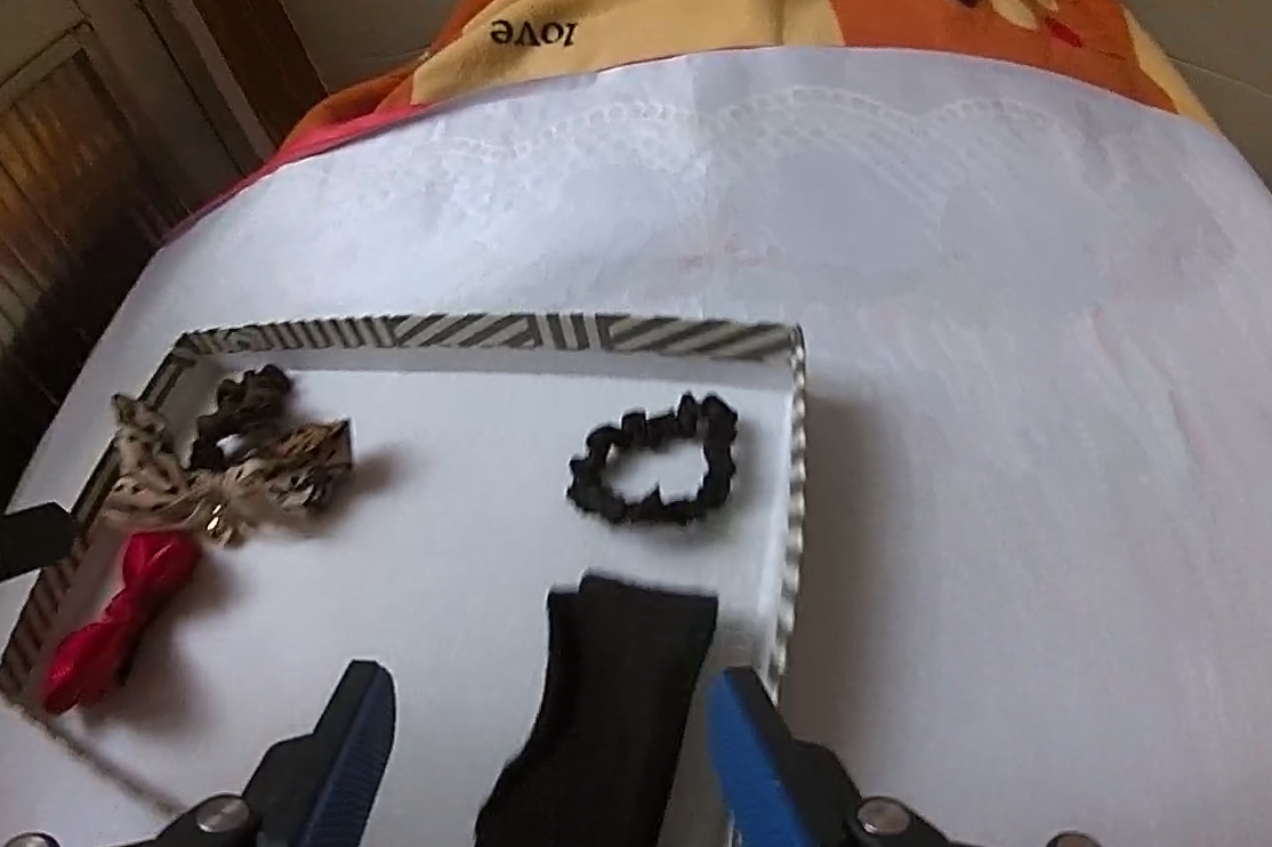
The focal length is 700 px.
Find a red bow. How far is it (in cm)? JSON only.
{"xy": [91, 663], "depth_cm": 25.4}
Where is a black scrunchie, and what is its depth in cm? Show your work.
Location: (706, 421)
Edge pixels: (578, 455), (733, 461)
Size in pixels = sqrt((733 - 578)^2 + (461 - 455)^2) = 155 px
Physical size ≈ 5.9 cm
Depth = focal length * physical size / size in pixels = 700 * 5.9 / 155 = 26.6 cm
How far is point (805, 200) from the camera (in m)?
0.29
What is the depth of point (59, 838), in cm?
23.9
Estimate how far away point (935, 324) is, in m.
0.27
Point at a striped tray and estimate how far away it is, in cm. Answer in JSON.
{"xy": [434, 565], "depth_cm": 27.0}
